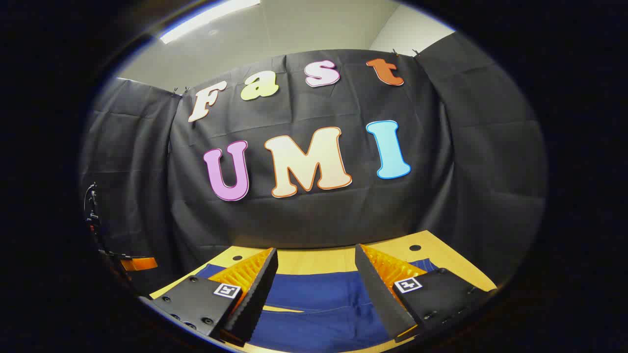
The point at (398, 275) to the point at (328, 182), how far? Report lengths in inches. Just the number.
22.9
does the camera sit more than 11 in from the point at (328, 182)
yes
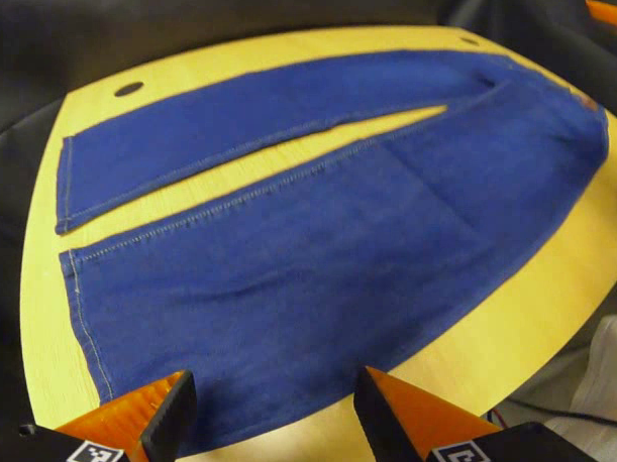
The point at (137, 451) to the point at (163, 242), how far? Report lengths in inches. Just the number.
7.1
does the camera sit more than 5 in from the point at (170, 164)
yes
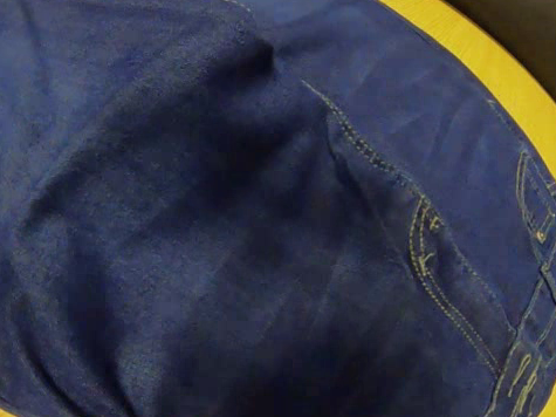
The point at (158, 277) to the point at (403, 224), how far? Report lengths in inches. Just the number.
5.1
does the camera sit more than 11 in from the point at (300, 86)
no
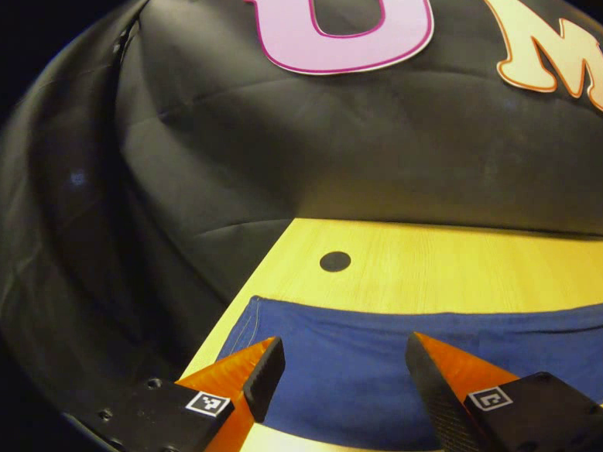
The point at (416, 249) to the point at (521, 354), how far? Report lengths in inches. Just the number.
7.7
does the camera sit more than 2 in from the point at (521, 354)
yes
